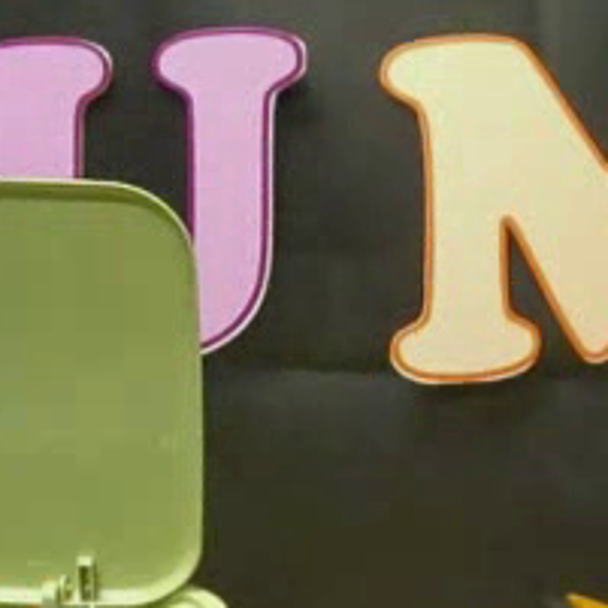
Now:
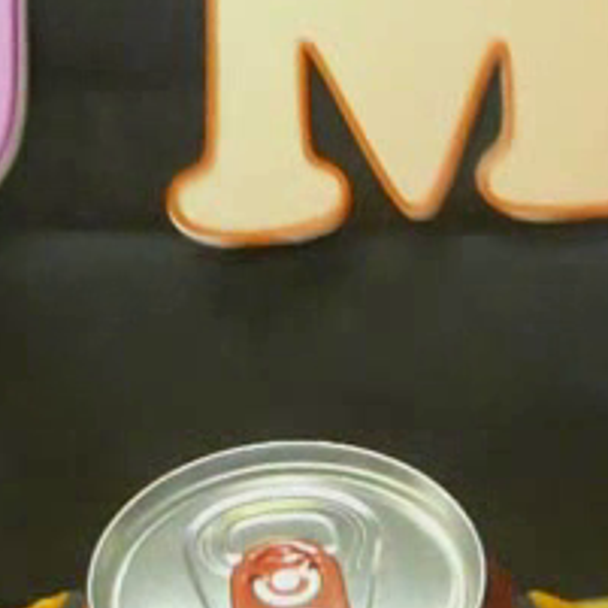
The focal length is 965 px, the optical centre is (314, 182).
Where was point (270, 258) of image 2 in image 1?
[473, 395]
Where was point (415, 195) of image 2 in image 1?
[595, 344]
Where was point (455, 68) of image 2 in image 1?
out of view
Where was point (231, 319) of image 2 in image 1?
[438, 443]
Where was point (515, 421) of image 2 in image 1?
out of view
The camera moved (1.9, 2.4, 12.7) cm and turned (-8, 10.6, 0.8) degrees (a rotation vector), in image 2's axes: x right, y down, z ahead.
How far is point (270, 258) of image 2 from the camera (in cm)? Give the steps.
Same point in image 1: (473, 395)
Lens distortion: too large to triangulate
Depth by eye ≈ 62.6 cm
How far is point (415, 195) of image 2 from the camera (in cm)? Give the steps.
Same point in image 1: (595, 344)
Lens distortion: too large to triangulate
Depth by eye ≈ 62.4 cm
